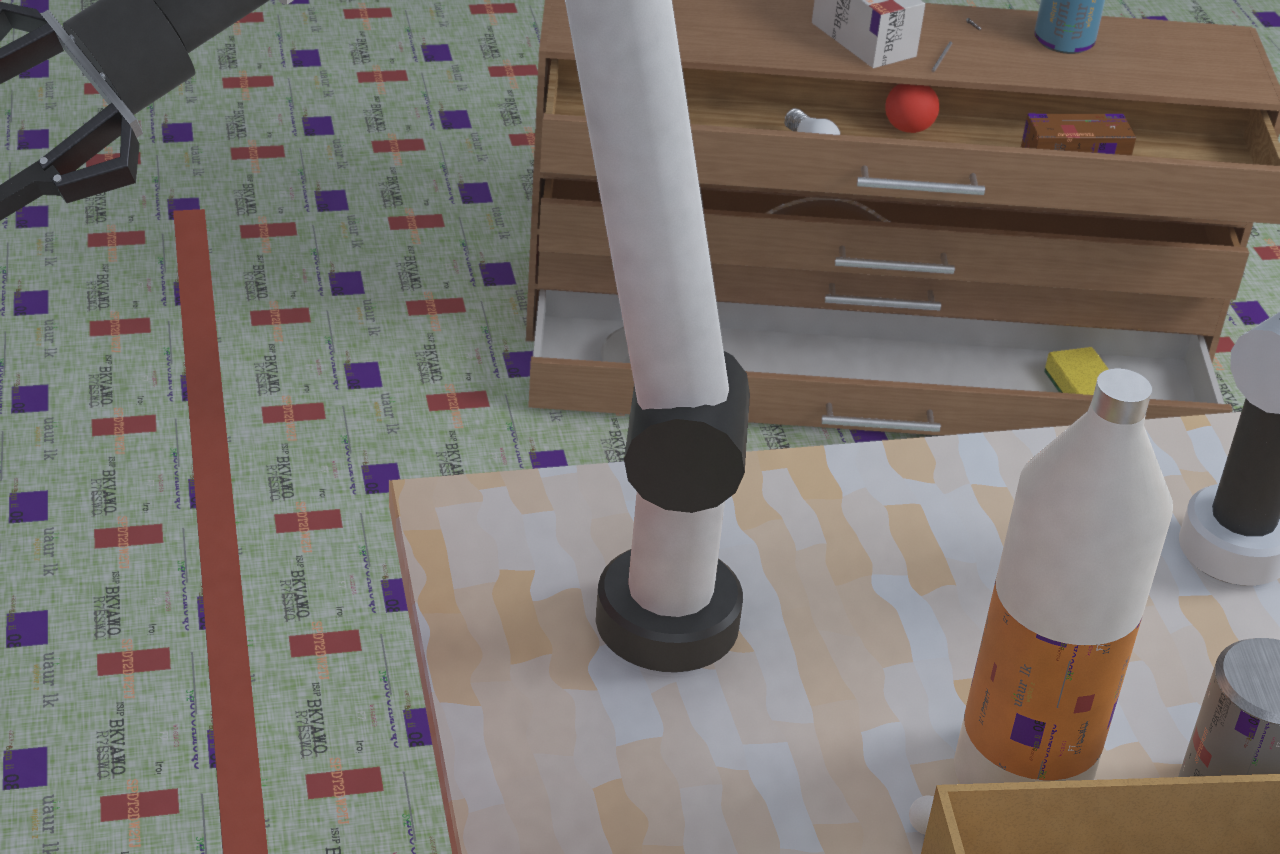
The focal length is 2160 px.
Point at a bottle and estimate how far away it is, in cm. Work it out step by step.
Location: (1068, 596)
Endpoints: (999, 566), (1146, 600)
Apparent size = √((1146 − 999)² + (600 − 566)²) = 151 px
Actual size ≈ 8.6 cm
Distance from the camera = focal length × actual size / apparent size = 2160 × 8.6 / 151 = 123.0 cm
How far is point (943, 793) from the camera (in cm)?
125.8
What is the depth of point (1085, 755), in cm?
131.6
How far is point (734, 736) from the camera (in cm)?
138.5
